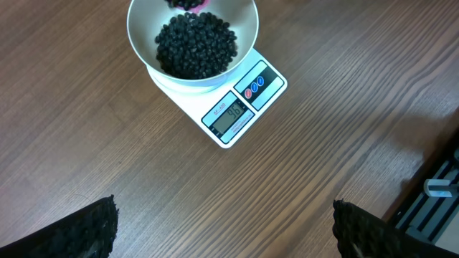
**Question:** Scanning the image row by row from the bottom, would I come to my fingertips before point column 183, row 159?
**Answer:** yes

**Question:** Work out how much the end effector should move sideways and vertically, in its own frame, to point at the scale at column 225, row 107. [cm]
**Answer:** left: 0.7 cm, down: 5.6 cm

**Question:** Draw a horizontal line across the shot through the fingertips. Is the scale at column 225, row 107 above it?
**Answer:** yes

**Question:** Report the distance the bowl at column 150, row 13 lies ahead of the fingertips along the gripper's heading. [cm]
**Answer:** 29.2 cm

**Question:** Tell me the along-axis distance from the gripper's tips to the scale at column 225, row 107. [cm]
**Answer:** 26.8 cm

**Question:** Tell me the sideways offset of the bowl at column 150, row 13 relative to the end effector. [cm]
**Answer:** left: 11.1 cm

